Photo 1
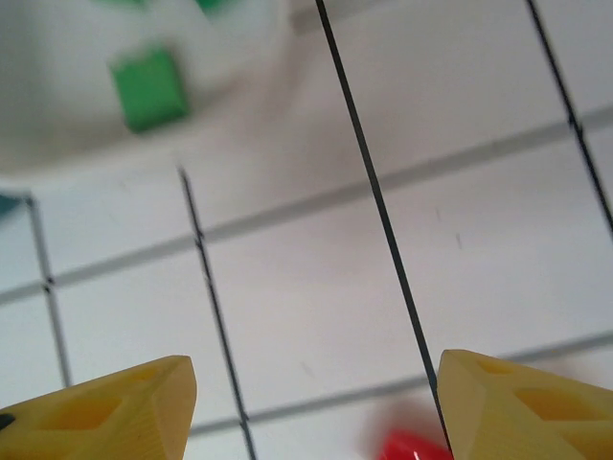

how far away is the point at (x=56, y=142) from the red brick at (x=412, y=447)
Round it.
Straight-line distance, the red brick at (x=412, y=447) to the point at (x=56, y=142): 25 centimeters.
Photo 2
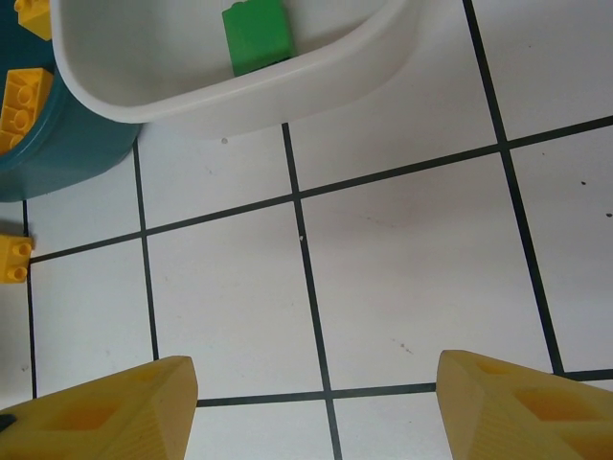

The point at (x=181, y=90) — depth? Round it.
From the lens, the point at (x=181, y=90) is about 22 centimeters away.
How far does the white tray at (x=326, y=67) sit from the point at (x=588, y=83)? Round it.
A straight line from the point at (x=588, y=83) to the white tray at (x=326, y=67) would be 12 centimeters long.
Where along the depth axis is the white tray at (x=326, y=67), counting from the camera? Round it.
Relative to the camera, the white tray at (x=326, y=67) sits at a depth of 13 centimeters.
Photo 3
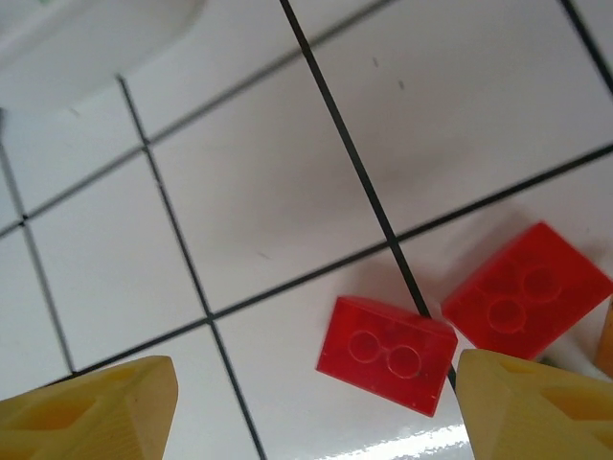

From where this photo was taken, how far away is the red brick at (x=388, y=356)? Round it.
From the viewpoint of this photo, the red brick at (x=388, y=356) is 15 centimeters away.
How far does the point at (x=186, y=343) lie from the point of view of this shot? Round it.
Seen from the camera, the point at (x=186, y=343) lies at a depth of 20 centimeters.
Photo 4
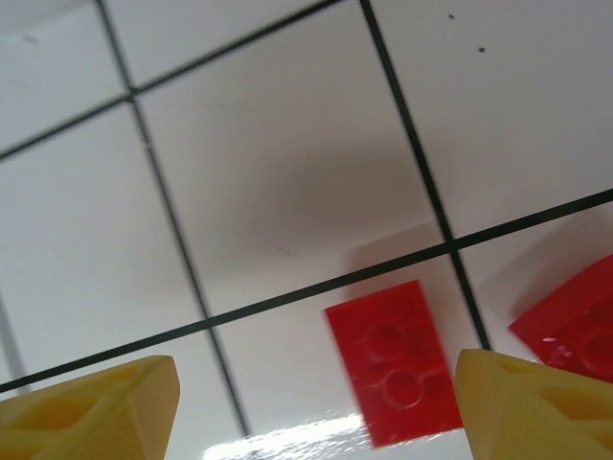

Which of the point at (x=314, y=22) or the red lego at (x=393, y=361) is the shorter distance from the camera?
Of the red lego at (x=393, y=361) and the point at (x=314, y=22), the one nearer the lens is the red lego at (x=393, y=361).
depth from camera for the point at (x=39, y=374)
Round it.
The point at (x=39, y=374) has a depth from the camera of 17 centimeters.
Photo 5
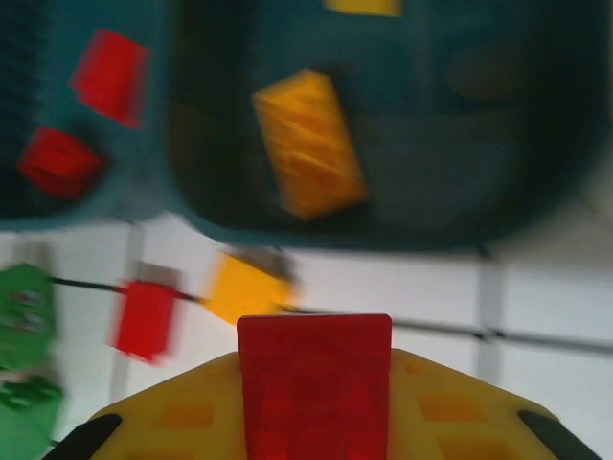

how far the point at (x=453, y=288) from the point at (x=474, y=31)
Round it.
Straight-line distance, the point at (x=453, y=288) to the point at (x=474, y=31): 12 centimeters.
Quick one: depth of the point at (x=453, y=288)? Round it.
The camera is separated from the point at (x=453, y=288) by 17 centimeters.
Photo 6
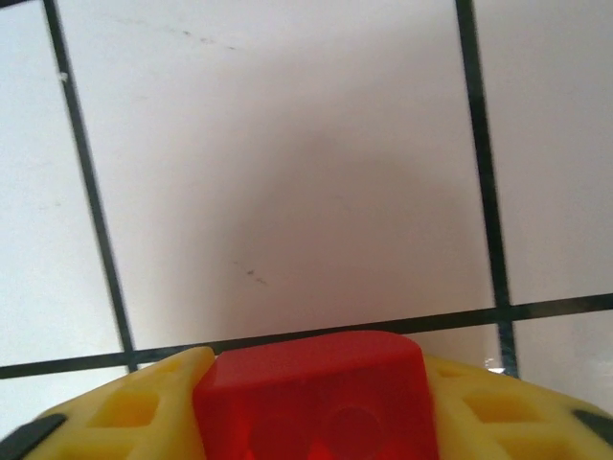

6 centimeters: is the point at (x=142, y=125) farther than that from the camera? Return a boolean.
true
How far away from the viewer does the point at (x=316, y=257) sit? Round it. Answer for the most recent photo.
The distance between the lens and the point at (x=316, y=257) is 10 centimeters.
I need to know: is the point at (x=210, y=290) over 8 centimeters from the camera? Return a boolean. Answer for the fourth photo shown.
true
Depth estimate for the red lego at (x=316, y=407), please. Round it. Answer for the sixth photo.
The distance between the lens and the red lego at (x=316, y=407) is 7 centimeters.
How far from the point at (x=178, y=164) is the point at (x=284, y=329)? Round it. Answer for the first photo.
The direct distance between the point at (x=284, y=329) and the point at (x=178, y=164) works out to 11 centimeters.
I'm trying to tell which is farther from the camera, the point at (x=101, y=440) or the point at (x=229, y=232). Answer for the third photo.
Of the point at (x=101, y=440) and the point at (x=229, y=232), the one sitting further away is the point at (x=229, y=232).
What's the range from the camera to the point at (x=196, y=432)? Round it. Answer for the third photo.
The camera is separated from the point at (x=196, y=432) by 20 centimeters.
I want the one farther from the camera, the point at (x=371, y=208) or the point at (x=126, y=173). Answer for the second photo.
Of the point at (x=371, y=208) and the point at (x=126, y=173), the more distant from the viewpoint is the point at (x=126, y=173).
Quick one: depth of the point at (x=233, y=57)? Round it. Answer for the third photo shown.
The estimated depth of the point at (x=233, y=57) from the camera is 19 centimeters.
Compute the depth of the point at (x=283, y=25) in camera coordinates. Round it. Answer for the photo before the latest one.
The z-distance from the camera to the point at (x=283, y=25) is 21 centimeters.
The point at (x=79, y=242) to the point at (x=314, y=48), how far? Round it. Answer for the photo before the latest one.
The distance separating the point at (x=79, y=242) and the point at (x=314, y=48) is roughly 19 centimeters.
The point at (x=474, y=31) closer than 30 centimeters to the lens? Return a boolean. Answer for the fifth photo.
true
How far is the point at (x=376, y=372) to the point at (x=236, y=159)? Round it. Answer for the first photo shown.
The segment joining the point at (x=376, y=372) and the point at (x=236, y=159) has a length of 13 centimeters.
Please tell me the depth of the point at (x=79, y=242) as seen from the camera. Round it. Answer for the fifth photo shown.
The camera's distance to the point at (x=79, y=242) comes out to 25 centimeters.
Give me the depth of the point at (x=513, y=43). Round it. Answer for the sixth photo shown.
Along the camera's viewing axis, the point at (x=513, y=43) is 8 centimeters out.
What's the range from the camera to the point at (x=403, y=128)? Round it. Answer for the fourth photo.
The point at (x=403, y=128) is at a depth of 14 centimeters.
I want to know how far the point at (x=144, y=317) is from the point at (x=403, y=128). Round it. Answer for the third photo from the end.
Taking depth into account, the point at (x=144, y=317) and the point at (x=403, y=128) are 13 centimeters apart.
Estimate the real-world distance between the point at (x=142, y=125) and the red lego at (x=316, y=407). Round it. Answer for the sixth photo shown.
The real-world distance between the point at (x=142, y=125) and the red lego at (x=316, y=407) is approximately 8 centimeters.
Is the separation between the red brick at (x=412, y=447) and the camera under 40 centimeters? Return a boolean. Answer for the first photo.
true
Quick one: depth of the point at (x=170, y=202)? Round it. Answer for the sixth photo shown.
Looking through the camera, the point at (x=170, y=202) is about 10 centimeters away.
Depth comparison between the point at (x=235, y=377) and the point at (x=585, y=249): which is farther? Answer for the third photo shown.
Comparing how far the point at (x=235, y=377) and the point at (x=585, y=249) are from the camera, the farther is the point at (x=235, y=377).
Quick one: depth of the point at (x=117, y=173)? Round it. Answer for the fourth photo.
The point at (x=117, y=173) is at a depth of 16 centimeters.
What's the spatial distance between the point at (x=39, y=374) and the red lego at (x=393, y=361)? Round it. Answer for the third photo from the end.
The real-world distance between the point at (x=39, y=374) and the red lego at (x=393, y=361) is approximately 16 centimeters.
